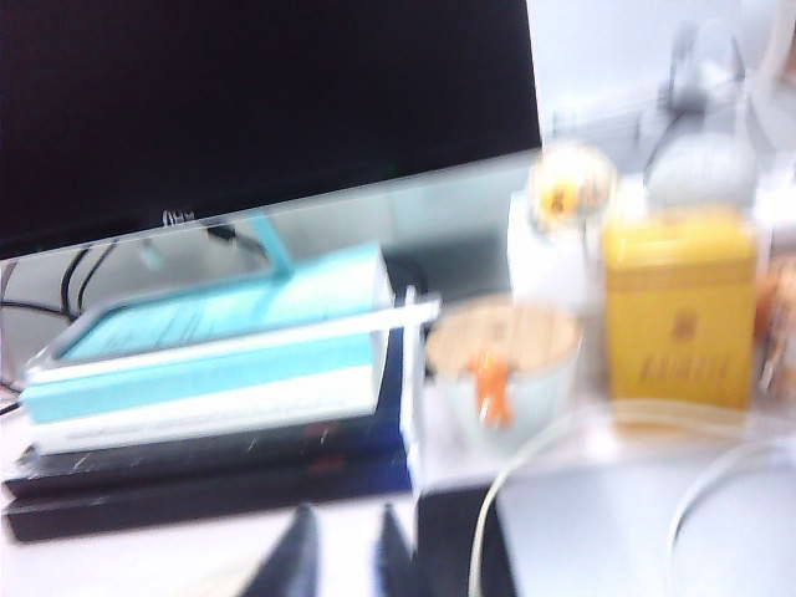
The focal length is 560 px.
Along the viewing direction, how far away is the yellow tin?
0.332 meters.

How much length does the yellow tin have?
0.133 meters.

